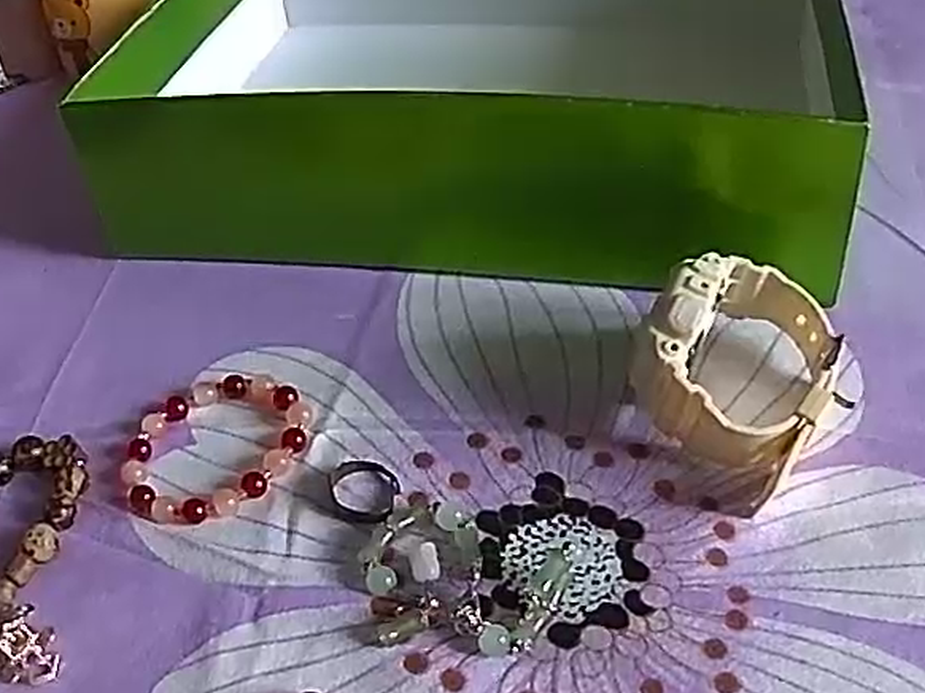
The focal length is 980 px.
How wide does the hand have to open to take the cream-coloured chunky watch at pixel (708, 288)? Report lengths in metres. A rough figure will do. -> Around 0.06m across.
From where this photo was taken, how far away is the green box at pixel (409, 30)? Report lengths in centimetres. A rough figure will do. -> Roughly 47cm.
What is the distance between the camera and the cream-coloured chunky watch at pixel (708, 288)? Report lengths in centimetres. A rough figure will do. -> About 26cm.
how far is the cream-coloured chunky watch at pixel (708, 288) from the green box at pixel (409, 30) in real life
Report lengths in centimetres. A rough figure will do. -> roughly 28cm
